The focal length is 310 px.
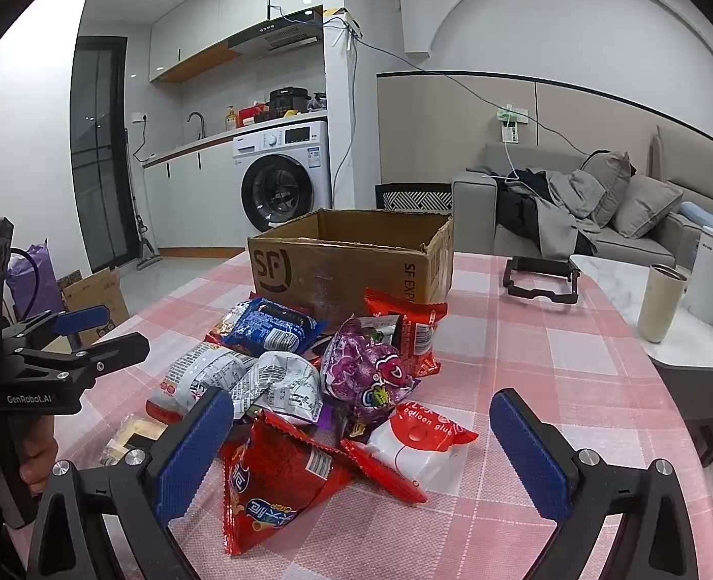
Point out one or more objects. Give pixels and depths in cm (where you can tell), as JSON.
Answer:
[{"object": "side table", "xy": [692, 339]}, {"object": "red chip bag", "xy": [275, 486], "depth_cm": 14.0}, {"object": "box", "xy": [347, 262], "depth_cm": 29.8}, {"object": "beige cup", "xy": [661, 303]}, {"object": "red-white packet", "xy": [418, 440], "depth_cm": 18.8}]

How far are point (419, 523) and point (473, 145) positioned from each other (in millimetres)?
2347

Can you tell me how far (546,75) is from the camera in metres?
1.59

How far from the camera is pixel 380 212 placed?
440 millimetres

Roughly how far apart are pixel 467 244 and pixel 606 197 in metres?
0.98

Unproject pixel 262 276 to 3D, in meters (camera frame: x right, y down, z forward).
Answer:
(-0.113, -0.017, 0.363)

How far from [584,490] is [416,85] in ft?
8.20

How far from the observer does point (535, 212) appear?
1277 millimetres

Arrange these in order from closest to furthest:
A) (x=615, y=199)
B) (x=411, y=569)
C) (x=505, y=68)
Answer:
(x=411, y=569) → (x=615, y=199) → (x=505, y=68)

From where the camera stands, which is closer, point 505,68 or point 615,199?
point 615,199

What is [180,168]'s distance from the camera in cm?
212.3

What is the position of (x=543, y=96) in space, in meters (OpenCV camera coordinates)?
(1.367, -1.450, 1.668)

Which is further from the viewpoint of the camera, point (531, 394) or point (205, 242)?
point (205, 242)

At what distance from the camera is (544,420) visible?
21.2 centimetres

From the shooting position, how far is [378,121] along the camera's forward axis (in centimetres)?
214.0

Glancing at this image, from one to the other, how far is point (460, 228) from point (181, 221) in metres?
2.20

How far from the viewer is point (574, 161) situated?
1612mm

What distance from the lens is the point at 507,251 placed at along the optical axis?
1.47 metres
